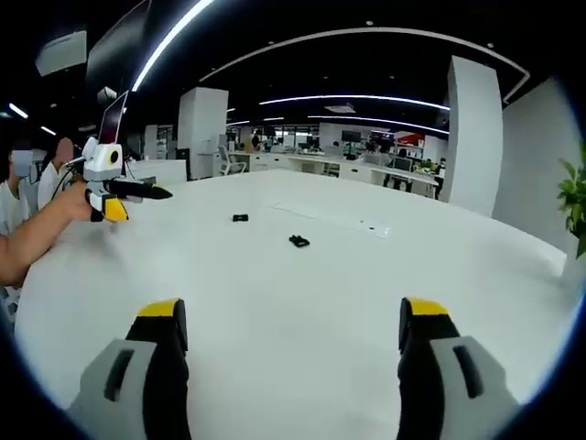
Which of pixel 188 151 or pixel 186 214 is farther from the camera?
pixel 188 151

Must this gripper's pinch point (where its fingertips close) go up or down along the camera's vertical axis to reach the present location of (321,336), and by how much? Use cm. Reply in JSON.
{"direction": "down", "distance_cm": 4.8}

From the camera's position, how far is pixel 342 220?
1.298 feet

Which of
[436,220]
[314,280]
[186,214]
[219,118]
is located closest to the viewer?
[314,280]

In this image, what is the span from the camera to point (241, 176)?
2.748 feet

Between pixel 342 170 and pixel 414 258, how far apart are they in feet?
7.084

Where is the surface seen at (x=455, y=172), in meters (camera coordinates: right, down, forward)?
(1.868, -0.536, 1.573)

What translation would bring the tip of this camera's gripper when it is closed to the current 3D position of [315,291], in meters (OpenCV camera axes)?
(0.016, 0.027, 0.084)

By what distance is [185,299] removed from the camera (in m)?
0.169

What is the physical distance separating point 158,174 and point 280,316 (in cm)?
232.0

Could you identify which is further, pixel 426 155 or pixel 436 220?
pixel 426 155

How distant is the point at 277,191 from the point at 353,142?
482.8 centimetres

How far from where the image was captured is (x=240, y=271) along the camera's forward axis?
0.771 feet

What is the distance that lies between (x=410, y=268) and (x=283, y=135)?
5.448 m

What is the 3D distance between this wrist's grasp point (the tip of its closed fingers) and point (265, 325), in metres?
0.061

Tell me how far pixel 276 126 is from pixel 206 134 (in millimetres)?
2023

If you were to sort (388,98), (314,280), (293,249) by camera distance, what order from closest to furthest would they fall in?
1. (314,280)
2. (293,249)
3. (388,98)

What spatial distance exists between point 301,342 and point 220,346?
0.068 m

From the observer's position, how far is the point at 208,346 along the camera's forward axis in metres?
0.122

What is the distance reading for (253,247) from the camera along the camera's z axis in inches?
11.94

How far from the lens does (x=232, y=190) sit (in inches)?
24.02

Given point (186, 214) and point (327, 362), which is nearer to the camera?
point (327, 362)

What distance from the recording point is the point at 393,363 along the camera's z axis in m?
0.111

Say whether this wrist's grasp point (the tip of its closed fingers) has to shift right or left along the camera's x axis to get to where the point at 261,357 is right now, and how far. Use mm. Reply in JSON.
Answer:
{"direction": "left", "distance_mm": 35}

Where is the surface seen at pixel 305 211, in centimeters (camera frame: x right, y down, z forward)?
(2.9, -1.9, 43.2)

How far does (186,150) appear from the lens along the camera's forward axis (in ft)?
13.607

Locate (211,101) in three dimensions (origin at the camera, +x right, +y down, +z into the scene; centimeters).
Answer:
(-209.6, -305.5, 399.1)
